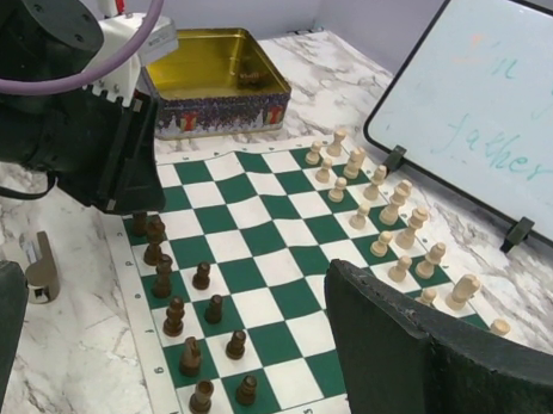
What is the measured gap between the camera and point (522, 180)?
59.4cm

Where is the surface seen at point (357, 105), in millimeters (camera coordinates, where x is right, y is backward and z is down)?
(110, -754, -142)

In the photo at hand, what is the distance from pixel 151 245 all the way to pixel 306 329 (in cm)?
15.5

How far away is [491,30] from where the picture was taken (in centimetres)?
61.3

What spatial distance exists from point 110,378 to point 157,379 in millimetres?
36

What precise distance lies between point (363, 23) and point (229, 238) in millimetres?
530

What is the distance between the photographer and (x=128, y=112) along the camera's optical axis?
37.3cm

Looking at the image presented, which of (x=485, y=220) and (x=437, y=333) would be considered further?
(x=485, y=220)

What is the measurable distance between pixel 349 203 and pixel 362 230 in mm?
41

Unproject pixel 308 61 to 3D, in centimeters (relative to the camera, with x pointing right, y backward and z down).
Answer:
(4.7, -82.2, -22.6)

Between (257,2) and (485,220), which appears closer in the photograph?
(485,220)

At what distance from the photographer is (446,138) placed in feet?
2.046

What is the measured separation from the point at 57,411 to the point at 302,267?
0.831ft

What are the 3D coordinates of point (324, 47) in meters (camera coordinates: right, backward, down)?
(0.075, -0.870, -0.262)

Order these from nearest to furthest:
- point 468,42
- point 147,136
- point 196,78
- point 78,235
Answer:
point 147,136
point 78,235
point 468,42
point 196,78

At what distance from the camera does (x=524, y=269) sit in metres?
0.582

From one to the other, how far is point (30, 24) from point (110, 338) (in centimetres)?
25.4

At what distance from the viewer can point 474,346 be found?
0.088m

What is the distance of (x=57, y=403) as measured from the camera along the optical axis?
0.360 meters

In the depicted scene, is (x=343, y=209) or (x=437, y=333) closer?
(x=437, y=333)

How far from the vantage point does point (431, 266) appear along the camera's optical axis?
0.536 metres

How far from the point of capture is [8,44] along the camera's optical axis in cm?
26.4

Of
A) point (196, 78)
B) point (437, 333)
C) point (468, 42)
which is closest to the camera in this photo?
point (437, 333)
